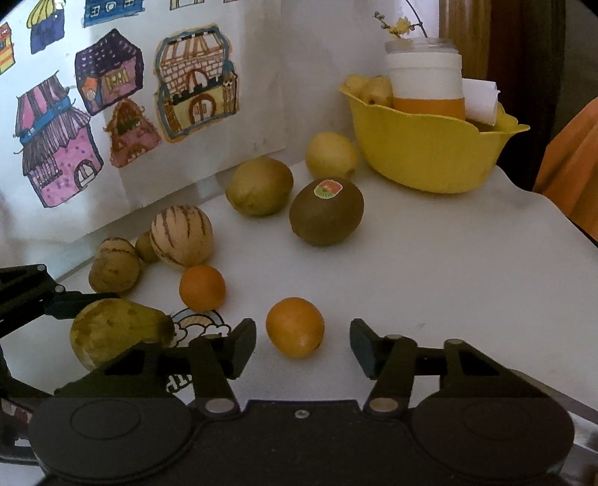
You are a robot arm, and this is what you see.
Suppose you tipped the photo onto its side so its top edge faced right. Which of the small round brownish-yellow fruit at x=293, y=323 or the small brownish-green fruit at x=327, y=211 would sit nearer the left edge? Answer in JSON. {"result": "the small round brownish-yellow fruit"}
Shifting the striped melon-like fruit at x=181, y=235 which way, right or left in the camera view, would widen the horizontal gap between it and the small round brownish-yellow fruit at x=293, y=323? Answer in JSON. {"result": "left"}
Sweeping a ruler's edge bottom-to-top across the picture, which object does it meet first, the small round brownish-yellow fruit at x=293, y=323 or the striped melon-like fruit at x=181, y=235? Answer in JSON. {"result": "the small round brownish-yellow fruit"}
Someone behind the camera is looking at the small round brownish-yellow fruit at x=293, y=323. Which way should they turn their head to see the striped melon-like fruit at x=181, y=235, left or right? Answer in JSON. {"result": "left"}
